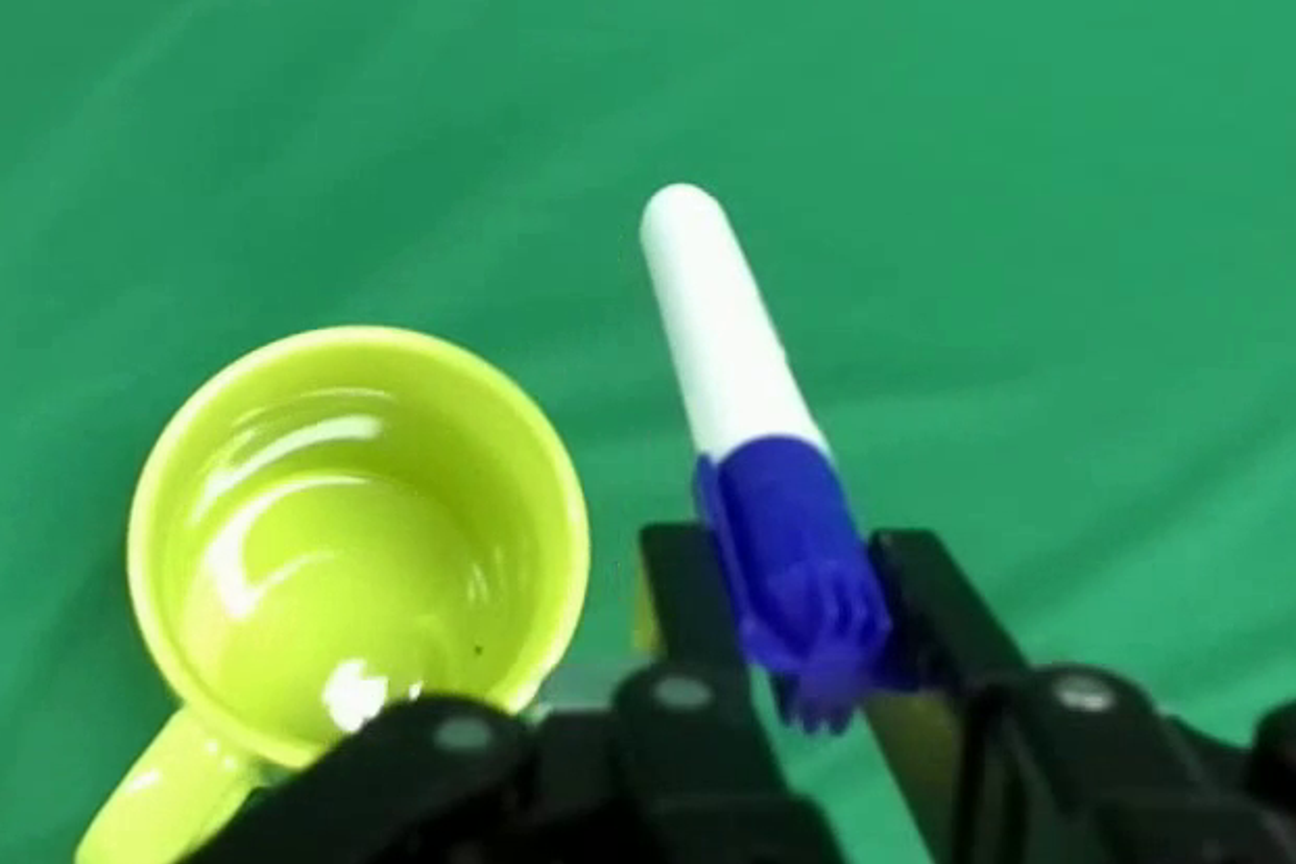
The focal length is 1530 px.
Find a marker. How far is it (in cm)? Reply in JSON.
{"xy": [773, 506], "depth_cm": 17.1}
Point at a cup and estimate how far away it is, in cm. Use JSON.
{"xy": [355, 512], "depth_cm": 36.4}
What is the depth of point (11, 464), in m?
0.375
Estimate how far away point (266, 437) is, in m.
0.319
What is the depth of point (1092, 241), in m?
0.442
